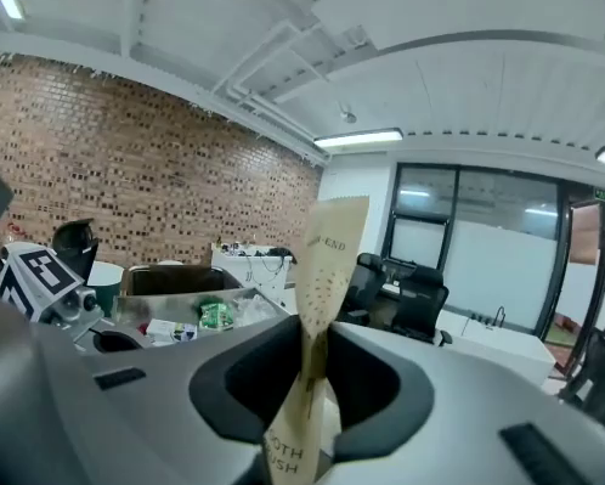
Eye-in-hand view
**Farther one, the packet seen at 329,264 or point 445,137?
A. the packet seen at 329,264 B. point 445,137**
B

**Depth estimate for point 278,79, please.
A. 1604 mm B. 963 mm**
A

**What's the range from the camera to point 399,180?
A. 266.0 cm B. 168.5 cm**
A

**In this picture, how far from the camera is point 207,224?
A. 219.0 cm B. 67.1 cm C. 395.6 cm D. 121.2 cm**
A

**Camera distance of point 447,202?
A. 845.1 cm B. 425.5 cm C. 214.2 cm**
C

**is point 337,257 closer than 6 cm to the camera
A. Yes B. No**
B

